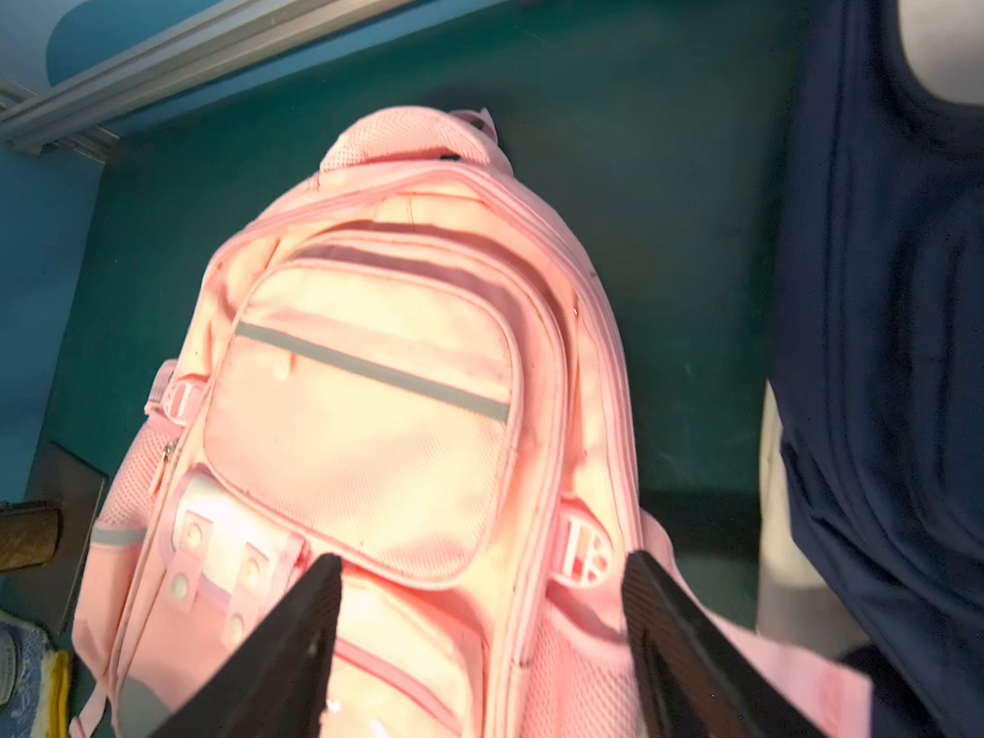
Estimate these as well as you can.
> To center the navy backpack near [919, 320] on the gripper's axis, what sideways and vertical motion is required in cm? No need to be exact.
16 cm right, 3 cm up
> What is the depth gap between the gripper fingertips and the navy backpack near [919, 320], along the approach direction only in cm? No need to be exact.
8 cm
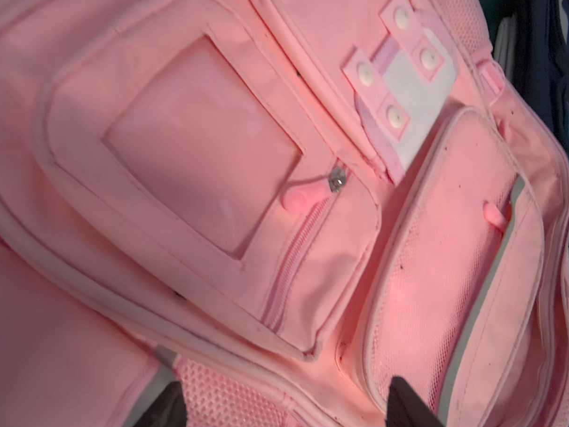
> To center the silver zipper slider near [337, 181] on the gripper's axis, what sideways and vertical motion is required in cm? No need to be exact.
3 cm right, 1 cm up
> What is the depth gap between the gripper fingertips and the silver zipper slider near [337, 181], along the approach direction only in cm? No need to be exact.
9 cm
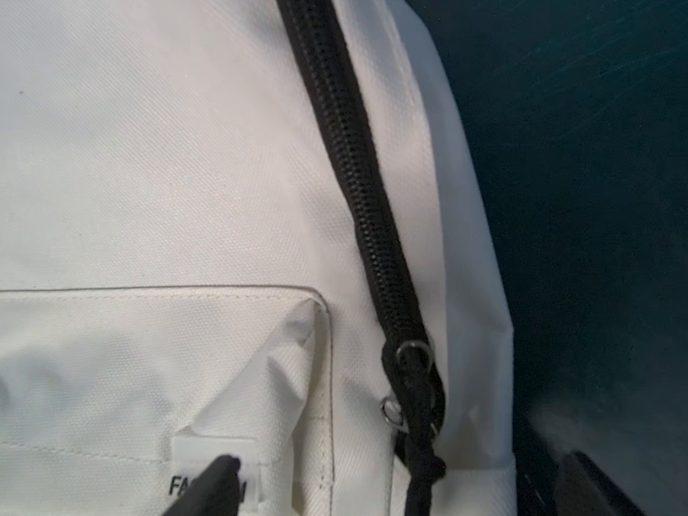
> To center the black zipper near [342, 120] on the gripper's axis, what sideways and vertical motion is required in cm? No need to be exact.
2 cm left, 7 cm up
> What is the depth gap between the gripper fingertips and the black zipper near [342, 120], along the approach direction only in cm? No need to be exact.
5 cm
